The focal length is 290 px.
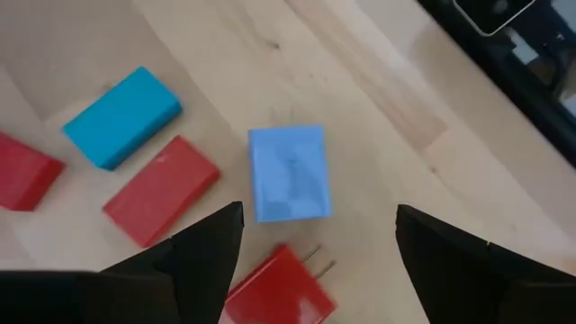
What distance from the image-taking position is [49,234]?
0.578 feet

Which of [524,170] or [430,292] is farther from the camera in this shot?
[524,170]

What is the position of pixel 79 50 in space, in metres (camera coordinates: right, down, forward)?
(-0.149, -0.081, 0.204)

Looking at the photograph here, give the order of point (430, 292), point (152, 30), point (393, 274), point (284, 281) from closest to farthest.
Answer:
point (430, 292), point (284, 281), point (393, 274), point (152, 30)

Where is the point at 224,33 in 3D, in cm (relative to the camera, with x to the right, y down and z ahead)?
(-5.0, -10.0, 22.0)

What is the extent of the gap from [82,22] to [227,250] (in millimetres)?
221

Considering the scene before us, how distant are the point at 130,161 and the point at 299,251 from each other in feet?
0.412

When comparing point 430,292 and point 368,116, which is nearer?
point 430,292

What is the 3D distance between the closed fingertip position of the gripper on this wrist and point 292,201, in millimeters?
62

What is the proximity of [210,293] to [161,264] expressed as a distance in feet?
0.069

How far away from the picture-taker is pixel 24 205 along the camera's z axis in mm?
170

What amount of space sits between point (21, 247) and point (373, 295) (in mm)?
219

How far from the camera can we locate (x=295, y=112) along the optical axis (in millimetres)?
212

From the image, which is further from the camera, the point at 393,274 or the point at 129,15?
the point at 129,15

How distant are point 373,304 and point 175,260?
0.535 feet

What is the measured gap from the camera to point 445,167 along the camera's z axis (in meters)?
0.215

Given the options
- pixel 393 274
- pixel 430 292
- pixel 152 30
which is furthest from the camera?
pixel 152 30

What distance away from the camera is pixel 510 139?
0.227 m

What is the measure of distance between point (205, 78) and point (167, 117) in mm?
42

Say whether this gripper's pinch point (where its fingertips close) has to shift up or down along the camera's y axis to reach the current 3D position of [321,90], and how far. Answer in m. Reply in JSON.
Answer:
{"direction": "up", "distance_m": 0.075}

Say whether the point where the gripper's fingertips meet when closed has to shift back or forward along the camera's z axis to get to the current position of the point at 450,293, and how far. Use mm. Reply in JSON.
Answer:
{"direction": "back", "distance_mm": 36}

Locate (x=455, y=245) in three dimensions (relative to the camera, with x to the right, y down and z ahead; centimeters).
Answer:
(4.1, 2.0, 7.2)

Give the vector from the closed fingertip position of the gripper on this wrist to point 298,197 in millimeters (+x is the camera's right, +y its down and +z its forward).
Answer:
(-6, 0, 63)

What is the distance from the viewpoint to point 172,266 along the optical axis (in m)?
0.061

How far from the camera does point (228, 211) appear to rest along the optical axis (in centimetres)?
9.7

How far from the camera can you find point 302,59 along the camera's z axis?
22.2 centimetres

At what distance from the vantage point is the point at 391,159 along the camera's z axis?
0.696 ft
